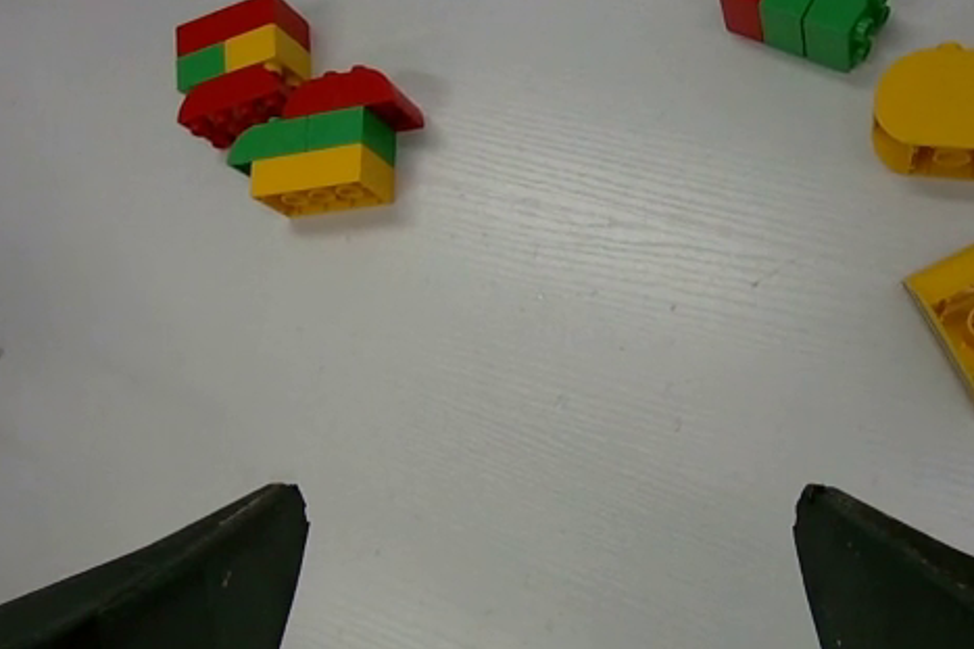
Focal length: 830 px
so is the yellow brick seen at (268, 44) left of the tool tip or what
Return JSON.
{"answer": true}
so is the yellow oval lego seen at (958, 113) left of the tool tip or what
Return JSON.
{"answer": false}
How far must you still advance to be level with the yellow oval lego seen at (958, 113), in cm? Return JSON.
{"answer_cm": 19.0}
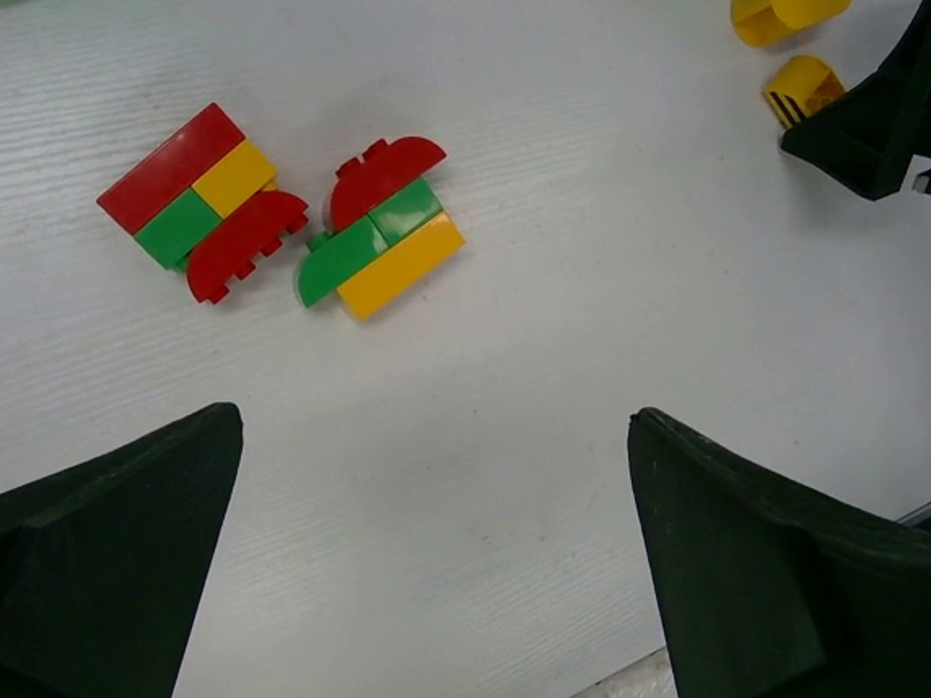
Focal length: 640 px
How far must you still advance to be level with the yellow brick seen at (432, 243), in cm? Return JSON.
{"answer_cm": 14.5}
